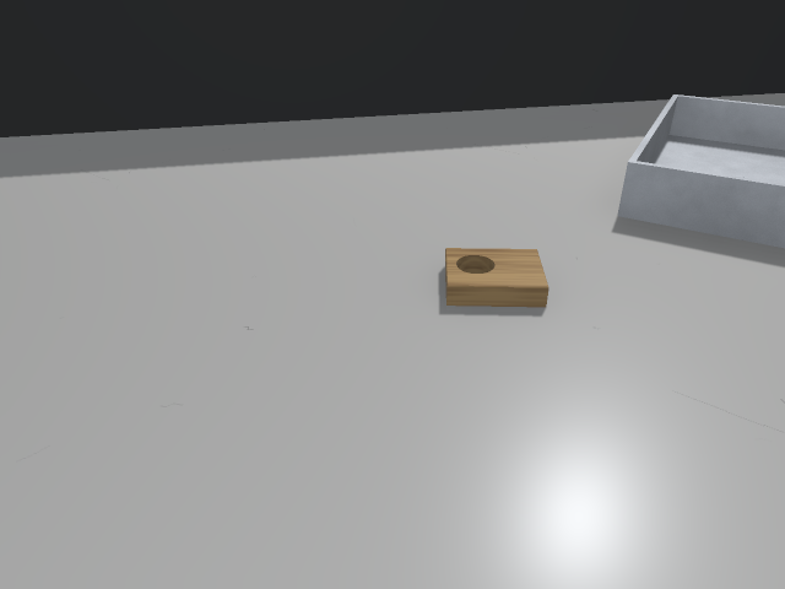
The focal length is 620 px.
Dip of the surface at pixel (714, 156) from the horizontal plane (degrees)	0
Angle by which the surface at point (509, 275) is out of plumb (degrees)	90
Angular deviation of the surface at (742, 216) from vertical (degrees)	0
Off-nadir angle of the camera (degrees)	58
